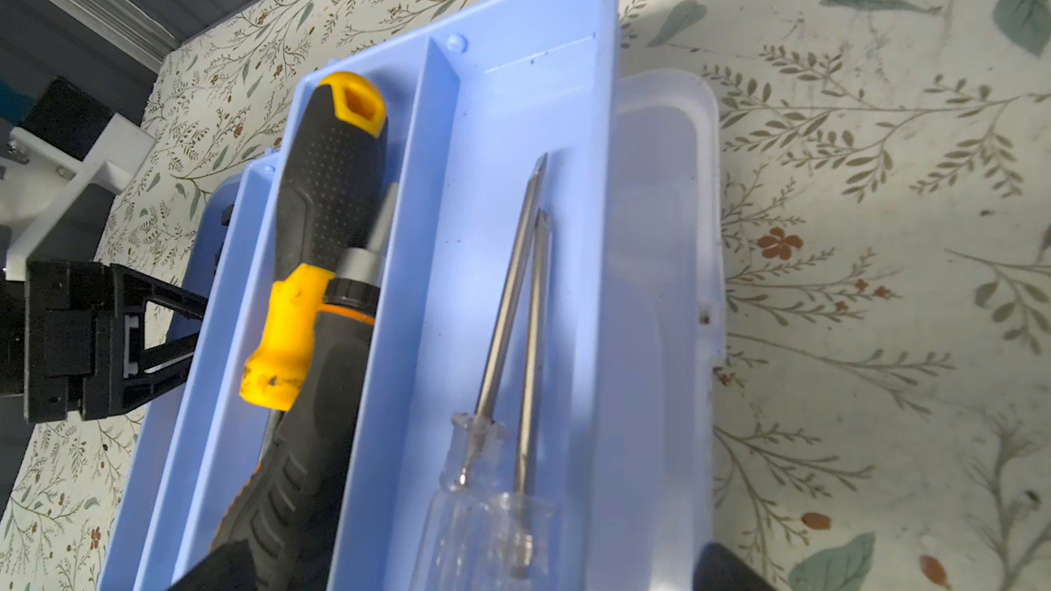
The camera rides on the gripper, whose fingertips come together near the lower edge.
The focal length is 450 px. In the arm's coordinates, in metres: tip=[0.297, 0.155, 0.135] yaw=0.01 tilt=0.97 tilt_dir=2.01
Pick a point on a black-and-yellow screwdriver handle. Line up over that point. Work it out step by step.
Black-and-yellow screwdriver handle: at (334, 172)
Going straight down, the gripper lands at: (614, 535)
Offset right in the picture ≈ -0.059 m
Offset up in the picture ≈ 0.121 m
Picture right, in the arm's axes = (cos(yaw), sin(yaw)) = (cos(0.01), sin(0.01)) = (1.000, 0.010)
Picture up, in the arm's axes = (-sin(yaw), cos(yaw)) = (-0.010, 1.000)
Move = offset right * picture right + offset up * picture up = -0.059 * (1.000, 0.010) + 0.121 * (-0.010, 1.000) = (-0.060, 0.120) m
Target = tip + move = (0.297, 0.155) + (-0.060, 0.120) = (0.237, 0.275) m
Distance to move = sqrt((-0.060)^2 + 0.120^2) = 0.134 m
Lined up before the move (within 0.02 m)? 0.134 >= 0.02, so no
